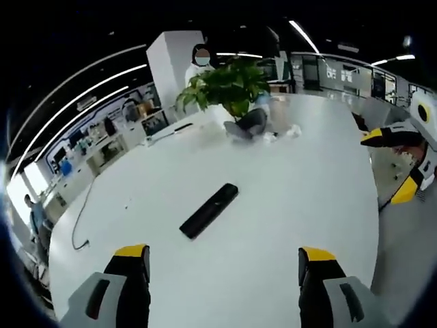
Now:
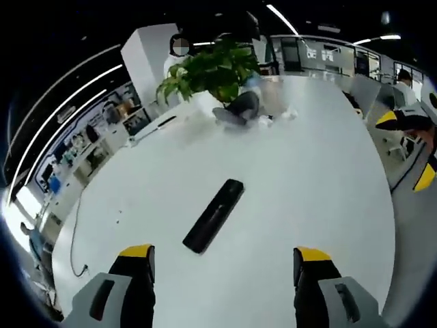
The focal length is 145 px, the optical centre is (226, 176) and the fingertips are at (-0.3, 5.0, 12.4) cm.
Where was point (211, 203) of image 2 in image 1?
[208, 201]
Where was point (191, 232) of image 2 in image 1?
[187, 221]
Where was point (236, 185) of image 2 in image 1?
[232, 189]
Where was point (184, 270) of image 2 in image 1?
[176, 252]
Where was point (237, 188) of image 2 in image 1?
[232, 192]
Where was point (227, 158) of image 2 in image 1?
[230, 166]
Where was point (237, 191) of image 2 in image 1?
[233, 194]
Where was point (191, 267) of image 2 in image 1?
[184, 251]
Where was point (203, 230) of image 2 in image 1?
[198, 221]
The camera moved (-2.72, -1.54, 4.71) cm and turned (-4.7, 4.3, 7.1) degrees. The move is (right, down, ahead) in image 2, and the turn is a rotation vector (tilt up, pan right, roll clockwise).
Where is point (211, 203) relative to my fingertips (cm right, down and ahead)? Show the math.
In image 1: (208, 201)
Lens distortion: small
With the camera's turn undone = (208, 201) rotated by (4.7, -4.3, -7.1) degrees = (200, 192)
Shift in x = 200 - 211 = -11 px
Pixels from centre = 200 - 226 = -26 px
Depth = (focal length * move right - pixels from centre * move ahead) / shift = (145 * (-2.72) - (-26) * 4.71) / (-11) = (-394.4 - (-122.46)) / (-11) = -271.94 / (-11) = 24.7 cm
Right of the camera = (x - centre x) * depth / focal length = (211 - 226) * 24.7 / 145 = -2.6 cm
Down from the camera = (y - centre y) * depth / focal length = (203 - 176) * 24.7 / 145 = 4.6 cm
Offset = (right, down, depth) - fingertips = (-2.6, 4.6, 24.7) - (-0.3, 5.0, 12.4) = (-2.3, -0.4, 12.3) cm
Between the fingers? no
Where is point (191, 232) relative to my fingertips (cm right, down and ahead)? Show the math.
In image 1: (187, 221)
Lens distortion: small
With the camera's turn undone = (187, 221) rotated by (4.7, -4.3, -7.1) degrees = (181, 214)
Shift in y = 214 - 232 = -18 px
Pixels from centre = 214 - 176 = 38 px
Depth = (focal length * move down - pixels from centre * move ahead) / shift = (145 * (-1.54) - 38 * 4.71) / (-18) = (-223.3 - 178.98) / (-18) = -402.28 / (-18) = 22.3 cm
Right of the camera ~ -5.8 cm
Down from the camera ~ 9.4 cm
Offset = (right, down, depth) - fingertips = (-5.8, 9.4, 22.3) - (-0.3, 5.0, 12.4) = (-5.5, 4.4, 9.9) cm
Between the fingers? no
